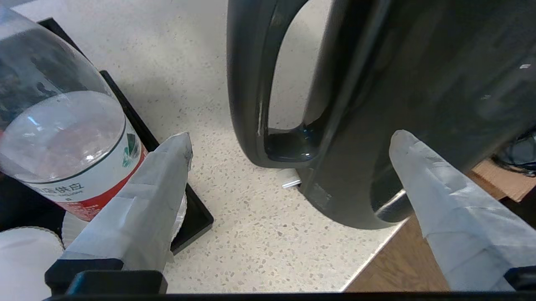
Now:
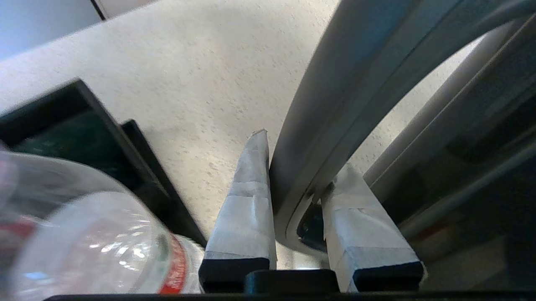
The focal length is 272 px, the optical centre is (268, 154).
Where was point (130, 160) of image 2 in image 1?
hidden
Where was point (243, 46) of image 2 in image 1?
[212, 11]
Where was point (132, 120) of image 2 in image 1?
[105, 70]
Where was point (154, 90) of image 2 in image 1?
[125, 49]
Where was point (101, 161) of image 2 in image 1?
hidden
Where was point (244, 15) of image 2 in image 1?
out of view
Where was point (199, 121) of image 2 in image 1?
[170, 74]
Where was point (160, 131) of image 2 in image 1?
[132, 83]
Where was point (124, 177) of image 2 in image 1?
hidden
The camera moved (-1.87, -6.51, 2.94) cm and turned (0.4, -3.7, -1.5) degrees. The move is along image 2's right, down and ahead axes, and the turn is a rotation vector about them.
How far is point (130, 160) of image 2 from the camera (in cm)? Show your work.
In image 1: hidden, so can't triangulate
Estimated depth ~ 22.5 cm
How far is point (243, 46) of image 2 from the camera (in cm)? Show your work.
In image 1: (212, 11)
Lens distortion: small
Corrected for the turn = (212, 11) rotated by (-0.4, 3.7, 1.5) degrees = (234, 14)
Shift in y = 14 - 46 = -32 px
Pixels from centre = 14 - 154 = -140 px
Depth = (focal length * move down - pixels from centre * move ahead) / shift = (272 * (-6.51) - (-140) * 2.94) / (-32) = (-1770.72 - (-411.6)) / (-32) = -1359.12 / (-32) = 42.5 cm
